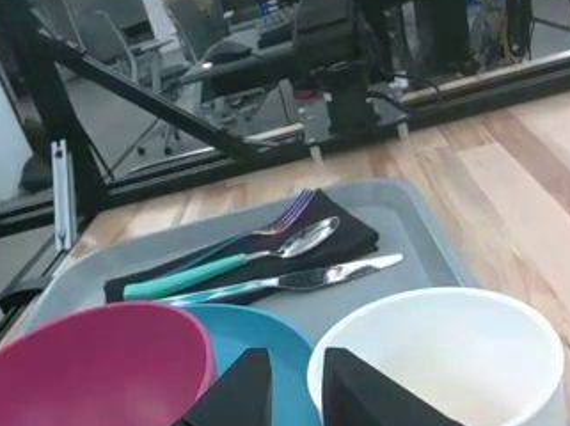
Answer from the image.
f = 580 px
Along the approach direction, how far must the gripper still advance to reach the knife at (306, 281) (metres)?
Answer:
0.330 m.
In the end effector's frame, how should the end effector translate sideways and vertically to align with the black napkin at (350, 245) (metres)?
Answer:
0.080 m right; 0.093 m down.
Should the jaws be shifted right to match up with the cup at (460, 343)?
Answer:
Yes.
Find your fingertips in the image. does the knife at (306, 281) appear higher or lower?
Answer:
Higher.
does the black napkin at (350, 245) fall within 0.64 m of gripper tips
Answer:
Yes.
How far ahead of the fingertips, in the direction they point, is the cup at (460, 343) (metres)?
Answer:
0.115 m.
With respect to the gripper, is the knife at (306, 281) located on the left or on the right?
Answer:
Right.
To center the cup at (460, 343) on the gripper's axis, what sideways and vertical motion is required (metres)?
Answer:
0.080 m right; 0.056 m down.
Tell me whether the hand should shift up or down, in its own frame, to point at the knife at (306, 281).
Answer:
Down.
